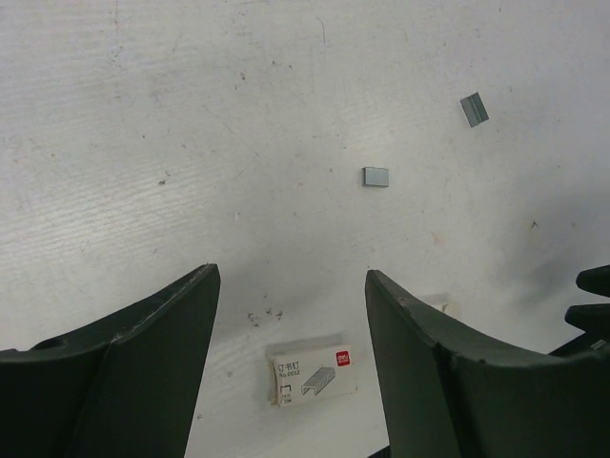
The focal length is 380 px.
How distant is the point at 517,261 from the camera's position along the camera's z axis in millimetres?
304

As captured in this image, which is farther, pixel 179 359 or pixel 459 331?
pixel 179 359

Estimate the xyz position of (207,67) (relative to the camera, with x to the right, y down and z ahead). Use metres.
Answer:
(-0.060, -0.103, 0.232)

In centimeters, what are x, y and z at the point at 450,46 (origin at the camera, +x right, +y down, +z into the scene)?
(11.7, -14.8, 29.4)

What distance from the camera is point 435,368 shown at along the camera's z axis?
6.8 centimetres

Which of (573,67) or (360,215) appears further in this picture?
(573,67)

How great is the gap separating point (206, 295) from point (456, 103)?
25.4 centimetres

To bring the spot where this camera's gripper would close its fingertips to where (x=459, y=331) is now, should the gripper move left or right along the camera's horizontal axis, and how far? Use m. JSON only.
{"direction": "right", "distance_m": 0.040}

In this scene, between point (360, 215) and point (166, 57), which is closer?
point (166, 57)

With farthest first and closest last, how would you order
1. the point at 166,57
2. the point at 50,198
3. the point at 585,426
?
the point at 166,57
the point at 50,198
the point at 585,426

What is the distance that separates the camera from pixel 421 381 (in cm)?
7.6

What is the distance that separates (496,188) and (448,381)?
280mm

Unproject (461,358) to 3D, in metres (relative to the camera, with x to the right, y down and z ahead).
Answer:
(0.027, 0.021, 0.062)

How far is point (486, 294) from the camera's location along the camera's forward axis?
292 millimetres

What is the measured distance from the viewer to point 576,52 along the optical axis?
340mm

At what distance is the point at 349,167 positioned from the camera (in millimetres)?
259

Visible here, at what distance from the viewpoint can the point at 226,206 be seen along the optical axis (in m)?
0.231

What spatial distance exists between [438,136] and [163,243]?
0.697 feet

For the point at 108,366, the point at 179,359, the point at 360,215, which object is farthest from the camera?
the point at 360,215

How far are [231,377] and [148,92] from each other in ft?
0.582

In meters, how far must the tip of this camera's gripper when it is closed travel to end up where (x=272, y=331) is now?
0.099

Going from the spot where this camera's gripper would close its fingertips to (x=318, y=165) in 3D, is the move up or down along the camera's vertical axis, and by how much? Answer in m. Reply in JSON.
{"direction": "up", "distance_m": 0.063}

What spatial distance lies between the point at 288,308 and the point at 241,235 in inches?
2.18

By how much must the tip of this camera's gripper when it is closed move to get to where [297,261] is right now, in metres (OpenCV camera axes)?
(0.002, 0.001, 0.095)

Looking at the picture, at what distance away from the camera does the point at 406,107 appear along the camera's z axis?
0.277m

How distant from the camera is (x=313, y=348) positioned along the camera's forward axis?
0.232m

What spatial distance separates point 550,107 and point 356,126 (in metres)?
0.193
